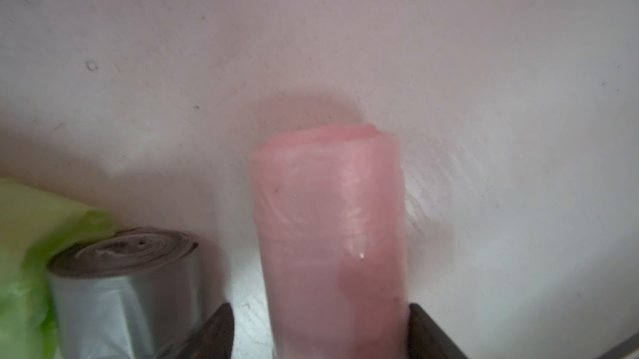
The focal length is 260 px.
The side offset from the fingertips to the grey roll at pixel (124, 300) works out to 6.6 centimetres to the left.
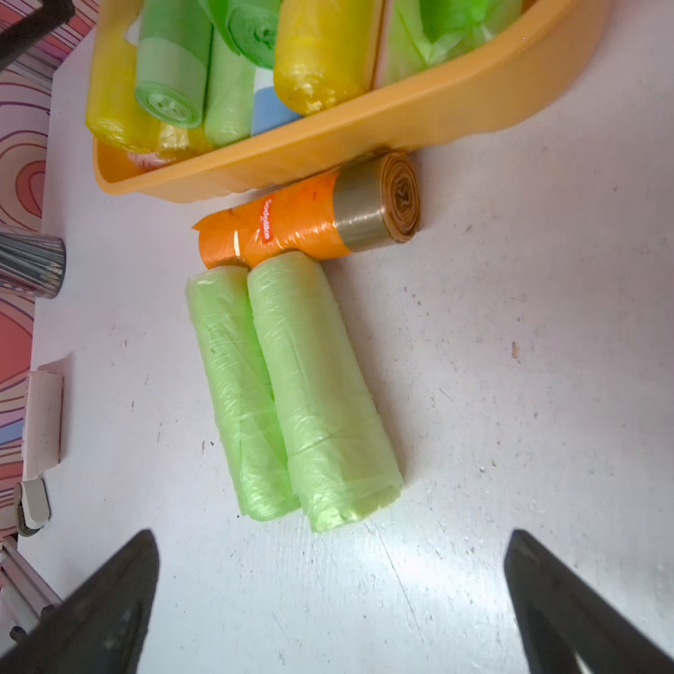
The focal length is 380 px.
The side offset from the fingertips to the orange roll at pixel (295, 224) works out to 2.2 centimetres to the left.
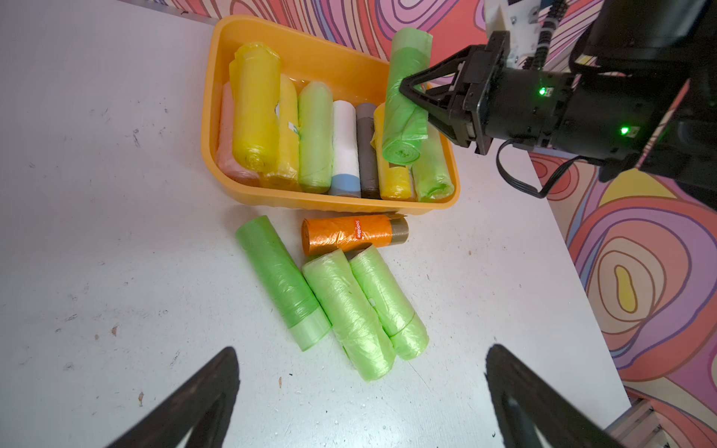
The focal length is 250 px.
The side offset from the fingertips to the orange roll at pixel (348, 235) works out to 1.3 centimetres to the left.
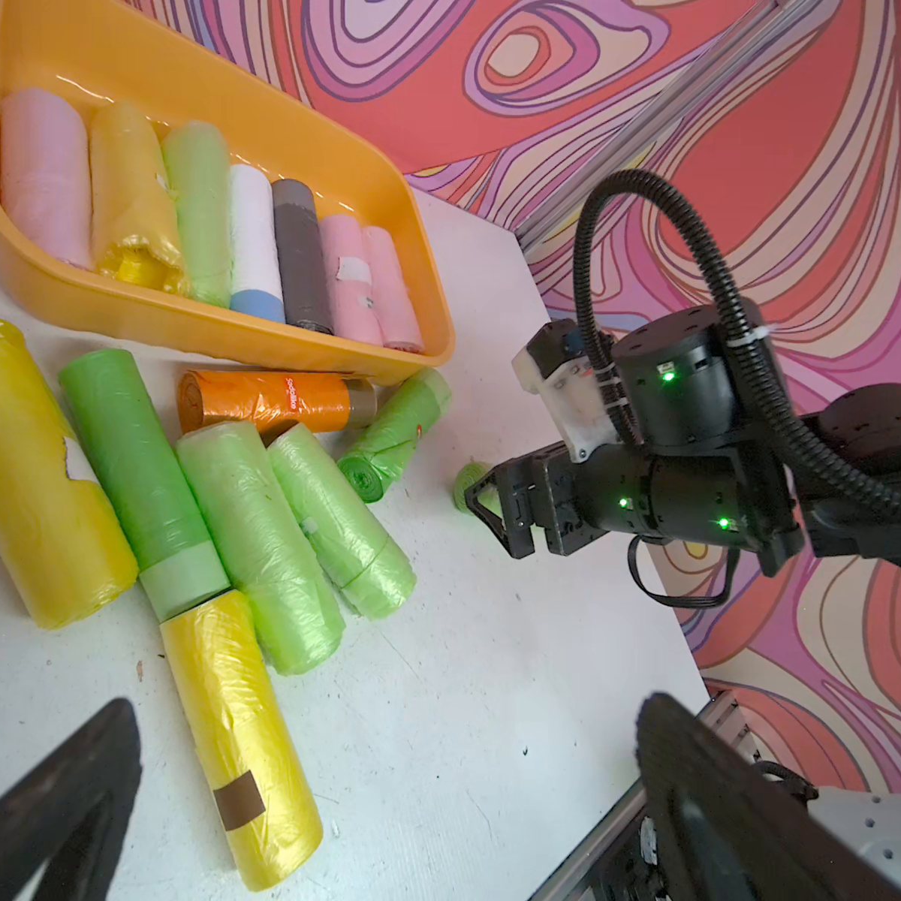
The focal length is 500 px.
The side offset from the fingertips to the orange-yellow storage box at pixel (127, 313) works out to 14.9 centimetres to the left.
